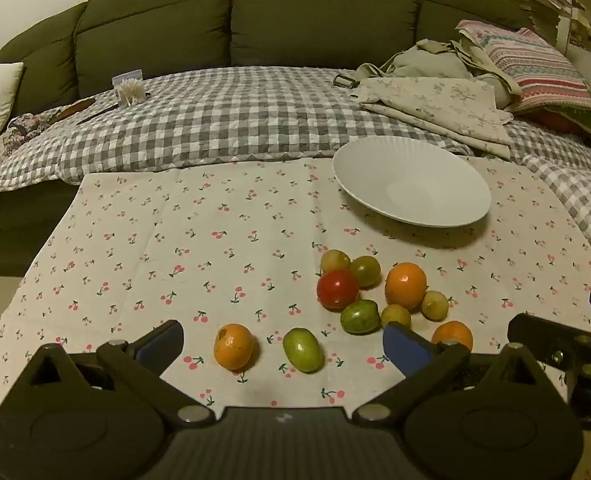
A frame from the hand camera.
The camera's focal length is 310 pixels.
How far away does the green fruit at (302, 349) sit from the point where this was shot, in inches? Looks like 9 in.
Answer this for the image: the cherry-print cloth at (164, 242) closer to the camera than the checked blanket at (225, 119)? yes
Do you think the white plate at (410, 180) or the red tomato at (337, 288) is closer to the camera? The red tomato is nearer.
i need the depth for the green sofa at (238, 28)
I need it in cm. Close to 78 cm.
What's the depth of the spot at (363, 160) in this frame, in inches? The camera is 16 in from the spot at (363, 160).
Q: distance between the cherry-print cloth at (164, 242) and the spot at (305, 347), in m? Best guess: 0.21 m.
